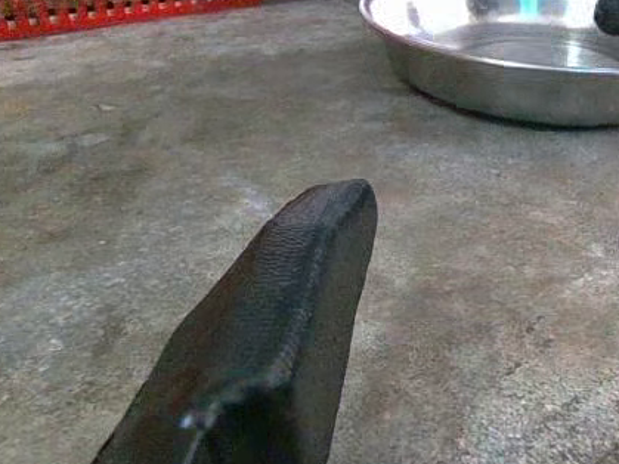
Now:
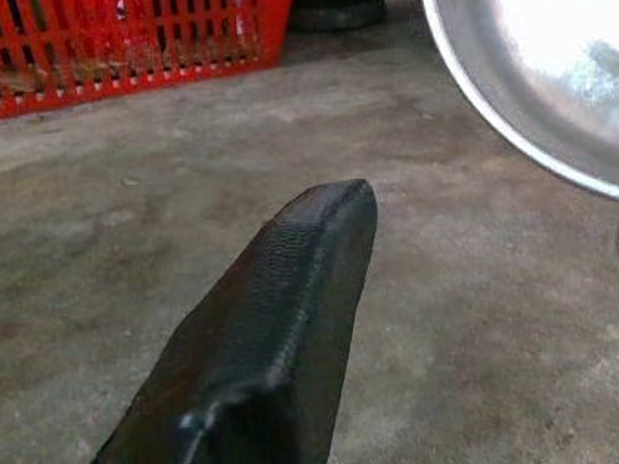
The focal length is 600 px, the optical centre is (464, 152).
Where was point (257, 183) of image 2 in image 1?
[238, 111]
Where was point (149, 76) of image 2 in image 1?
[127, 8]
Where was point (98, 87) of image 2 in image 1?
[72, 18]
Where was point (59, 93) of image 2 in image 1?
[31, 22]
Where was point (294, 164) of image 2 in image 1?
[276, 94]
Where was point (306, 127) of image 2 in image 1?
[289, 61]
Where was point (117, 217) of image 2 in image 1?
[91, 139]
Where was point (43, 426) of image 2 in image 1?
[14, 325]
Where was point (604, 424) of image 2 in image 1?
[586, 331]
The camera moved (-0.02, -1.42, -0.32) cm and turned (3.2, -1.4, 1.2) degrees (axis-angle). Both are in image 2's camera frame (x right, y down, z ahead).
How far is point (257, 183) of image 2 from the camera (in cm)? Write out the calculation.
Same point in image 1: (238, 111)
Lens distortion: small
Corrected for the turn = (238, 111) rotated by (-3.2, 1.4, -1.2) degrees = (255, 149)
Parallax in y = 149 - 183 = -34 px
Pixels from centre = 149 - 152 = -3 px
Depth = (focal length * move down - pixels from centre * move ahead) / parallax = (600 * (-1.42) - (-3) * (-0.32)) / (-34) = (-852 - 0.96) / (-34) = -852.96 / (-34) = 25.1 cm
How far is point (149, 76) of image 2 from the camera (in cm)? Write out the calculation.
Same point in image 1: (127, 8)
Lens distortion: small
Corrected for the turn = (127, 8) rotated by (-3.2, 1.4, -1.2) degrees = (147, 51)
Parallax in y = 51 - 76 = -25 px
Pixels from centre = 51 - 152 = -101 px
Depth = (focal length * move down - pixels from centre * move ahead) / parallax = (600 * (-1.42) - (-101) * (-0.32)) / (-25) = (-852 - 32.32) / (-25) = -884.32 / (-25) = 35.4 cm
